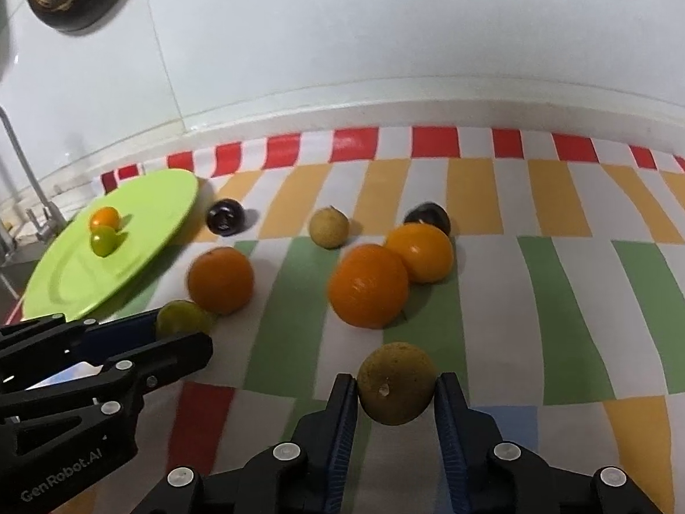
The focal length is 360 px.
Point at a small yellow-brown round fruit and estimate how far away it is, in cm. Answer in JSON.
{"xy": [398, 374], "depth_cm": 10.6}
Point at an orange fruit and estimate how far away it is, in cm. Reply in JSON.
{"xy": [369, 284], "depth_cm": 15.6}
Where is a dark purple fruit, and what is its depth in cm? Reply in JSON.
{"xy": [226, 216], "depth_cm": 23.4}
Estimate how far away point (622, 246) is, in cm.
20.3
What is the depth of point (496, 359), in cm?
15.8
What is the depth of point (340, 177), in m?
0.28
